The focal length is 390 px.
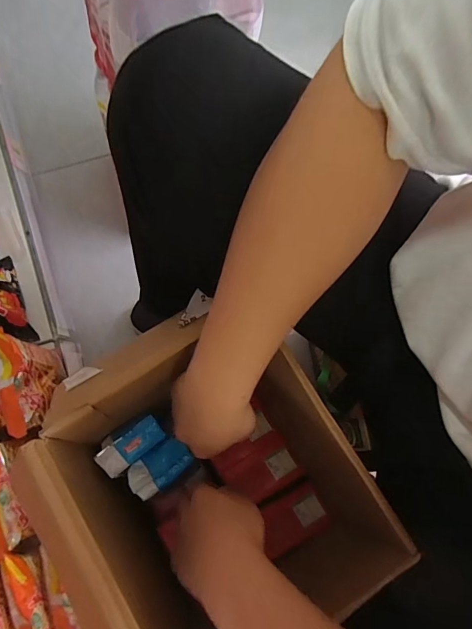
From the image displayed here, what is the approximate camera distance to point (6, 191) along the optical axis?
2.225ft

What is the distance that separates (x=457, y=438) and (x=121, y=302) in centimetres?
62.6

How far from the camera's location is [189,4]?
0.47 metres

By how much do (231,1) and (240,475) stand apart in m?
0.57

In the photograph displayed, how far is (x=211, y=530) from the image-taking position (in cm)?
30.6

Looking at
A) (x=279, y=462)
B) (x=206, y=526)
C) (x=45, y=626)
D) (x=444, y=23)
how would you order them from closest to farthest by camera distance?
(x=444, y=23) → (x=206, y=526) → (x=45, y=626) → (x=279, y=462)

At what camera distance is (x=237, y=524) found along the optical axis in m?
0.31

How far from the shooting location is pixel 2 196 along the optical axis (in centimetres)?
66.9

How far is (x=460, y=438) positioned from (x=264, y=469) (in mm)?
275

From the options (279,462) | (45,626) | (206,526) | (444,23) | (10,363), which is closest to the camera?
(444,23)

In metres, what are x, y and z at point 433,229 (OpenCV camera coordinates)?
(0.147, -0.060, 0.324)

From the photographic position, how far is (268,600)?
25.8 cm

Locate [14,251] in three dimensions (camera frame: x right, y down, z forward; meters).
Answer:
(-0.368, -0.100, 0.639)

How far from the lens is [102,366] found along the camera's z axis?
0.70 m

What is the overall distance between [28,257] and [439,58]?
607mm

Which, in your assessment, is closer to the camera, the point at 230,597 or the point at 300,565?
the point at 230,597

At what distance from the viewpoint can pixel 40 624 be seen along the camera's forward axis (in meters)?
0.36

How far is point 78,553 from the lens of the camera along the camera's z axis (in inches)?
11.87

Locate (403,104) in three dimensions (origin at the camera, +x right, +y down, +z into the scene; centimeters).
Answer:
(8.8, -11.0, 23.8)

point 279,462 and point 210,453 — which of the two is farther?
point 279,462

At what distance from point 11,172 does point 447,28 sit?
0.70 m

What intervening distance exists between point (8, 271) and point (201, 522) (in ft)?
1.68

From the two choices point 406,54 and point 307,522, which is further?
point 307,522
